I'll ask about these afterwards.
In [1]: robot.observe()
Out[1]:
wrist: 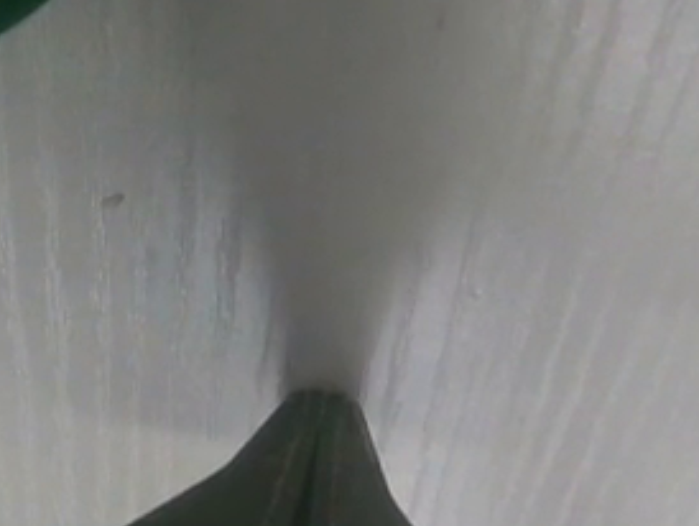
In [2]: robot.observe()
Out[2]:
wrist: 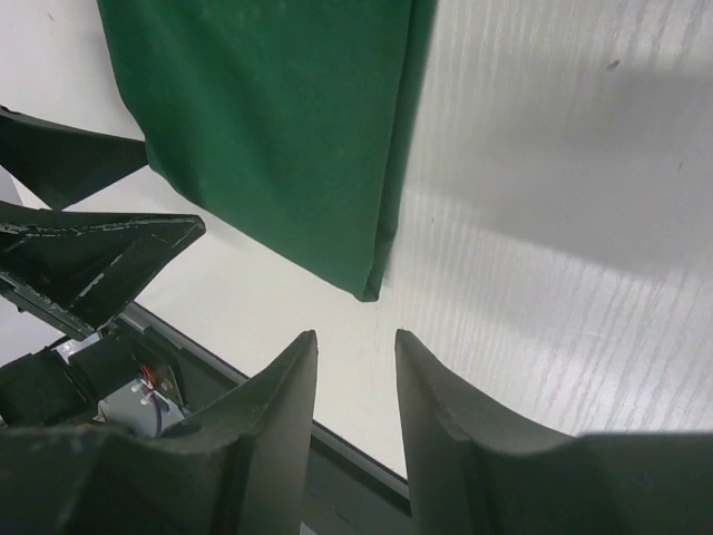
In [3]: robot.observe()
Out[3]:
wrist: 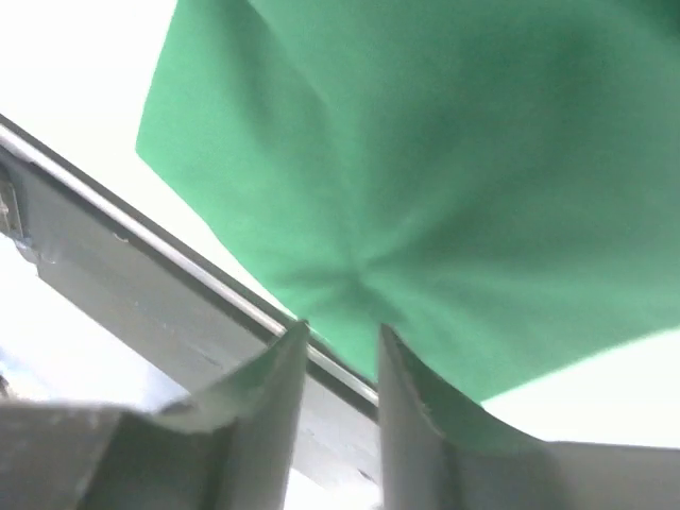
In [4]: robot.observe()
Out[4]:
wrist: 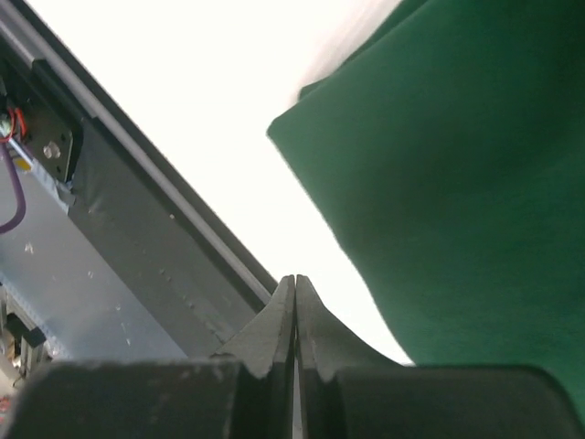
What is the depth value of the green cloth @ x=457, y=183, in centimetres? Around 12.5 cm
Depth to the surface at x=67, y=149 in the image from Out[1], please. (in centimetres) Around 11.5 cm
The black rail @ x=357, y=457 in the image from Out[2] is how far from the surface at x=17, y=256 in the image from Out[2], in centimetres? Around 23.7 cm
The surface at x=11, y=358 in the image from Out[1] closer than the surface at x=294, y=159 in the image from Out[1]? No
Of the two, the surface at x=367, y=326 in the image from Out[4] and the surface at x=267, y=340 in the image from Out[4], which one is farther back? The surface at x=367, y=326 in the image from Out[4]
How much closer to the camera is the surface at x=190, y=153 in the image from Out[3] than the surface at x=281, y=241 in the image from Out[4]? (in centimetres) 2.9 cm
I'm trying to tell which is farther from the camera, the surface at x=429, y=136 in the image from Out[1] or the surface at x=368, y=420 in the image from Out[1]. The surface at x=368, y=420 in the image from Out[1]
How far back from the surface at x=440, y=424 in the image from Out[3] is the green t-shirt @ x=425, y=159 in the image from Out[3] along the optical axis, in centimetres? Around 9.3 cm
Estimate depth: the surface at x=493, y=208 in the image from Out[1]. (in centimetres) Around 12.3 cm
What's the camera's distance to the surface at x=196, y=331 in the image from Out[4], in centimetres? Around 32.0 cm
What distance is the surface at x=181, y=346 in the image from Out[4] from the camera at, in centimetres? Around 34.6 cm
